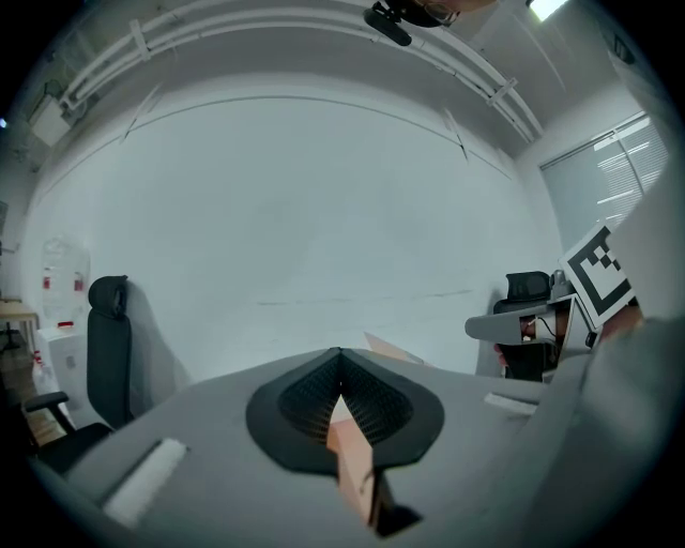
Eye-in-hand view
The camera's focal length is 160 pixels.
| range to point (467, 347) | 0.67 meters |
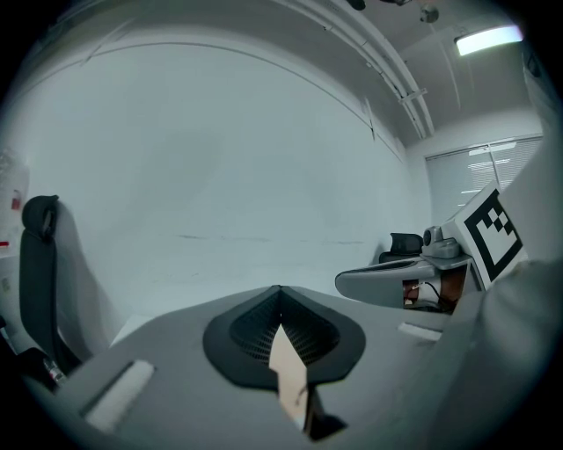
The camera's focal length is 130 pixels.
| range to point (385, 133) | 1.24 meters |
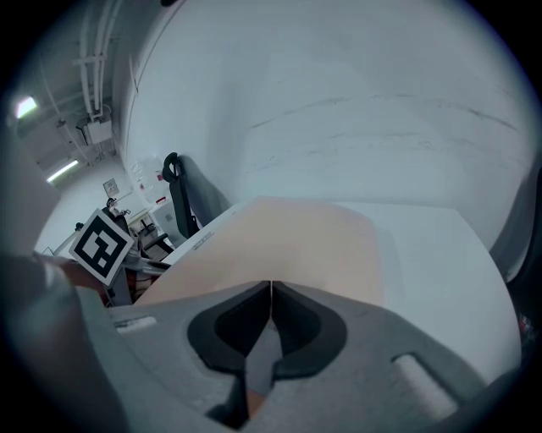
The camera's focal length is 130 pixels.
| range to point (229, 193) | 0.69 meters |
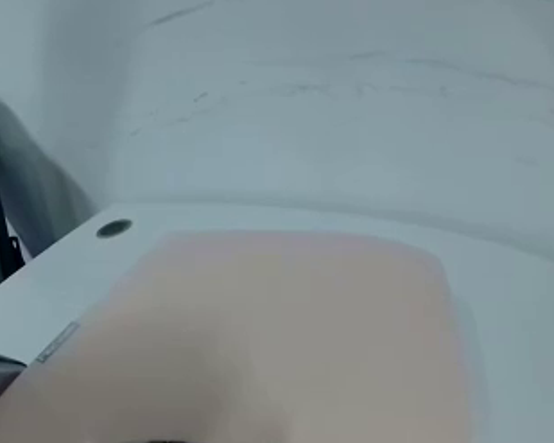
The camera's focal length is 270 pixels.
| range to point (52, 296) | 0.26 meters |
